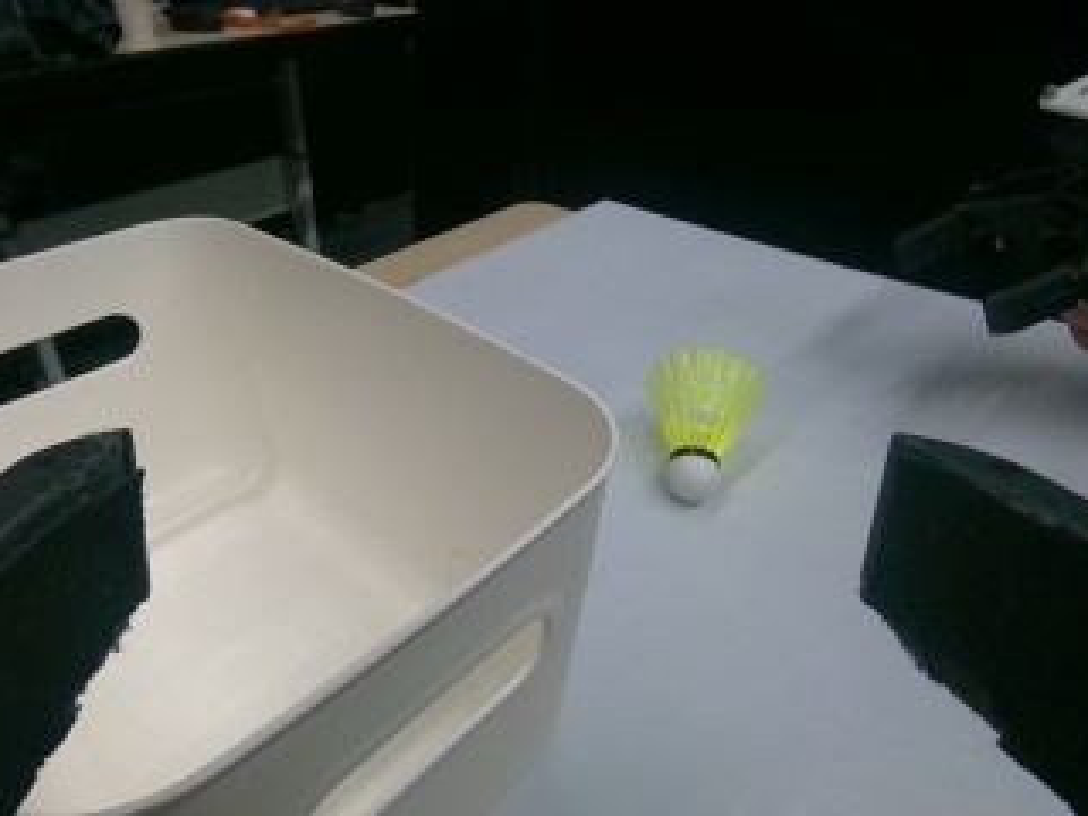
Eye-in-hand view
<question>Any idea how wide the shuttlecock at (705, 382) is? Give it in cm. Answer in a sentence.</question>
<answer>To grasp the shuttlecock at (705, 382), the gripper must open about 4.6 cm.</answer>
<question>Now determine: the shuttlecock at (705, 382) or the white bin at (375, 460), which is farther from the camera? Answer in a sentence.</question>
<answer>Checking the shuttlecock at (705, 382) against the white bin at (375, 460), the farther from the camera turns out to be the shuttlecock.</answer>
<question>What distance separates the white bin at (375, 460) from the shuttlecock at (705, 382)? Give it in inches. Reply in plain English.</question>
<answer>Straight-line distance, the white bin at (375, 460) to the shuttlecock at (705, 382): 7.8 in.</answer>
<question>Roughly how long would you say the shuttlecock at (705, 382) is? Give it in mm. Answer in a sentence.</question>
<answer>Measured end to end, the shuttlecock at (705, 382) is approximately 75 mm.</answer>
